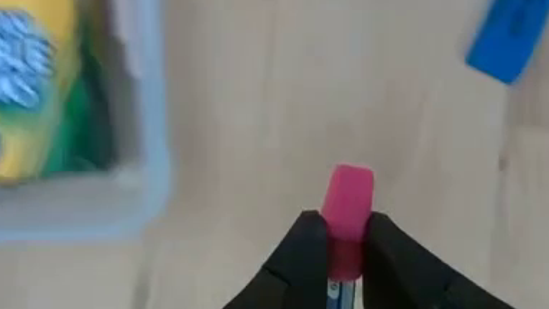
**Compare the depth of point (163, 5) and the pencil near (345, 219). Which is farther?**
The more distant is point (163, 5).

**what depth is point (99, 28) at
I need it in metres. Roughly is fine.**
It's 0.16 m away.

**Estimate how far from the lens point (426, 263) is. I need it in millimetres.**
Estimated at 77 mm.

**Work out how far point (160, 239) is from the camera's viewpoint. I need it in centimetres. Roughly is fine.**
It's about 19 cm away.

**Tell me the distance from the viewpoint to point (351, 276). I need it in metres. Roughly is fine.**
It's 0.10 m away.

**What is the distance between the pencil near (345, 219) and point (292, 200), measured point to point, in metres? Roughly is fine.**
Estimated: 0.09 m.

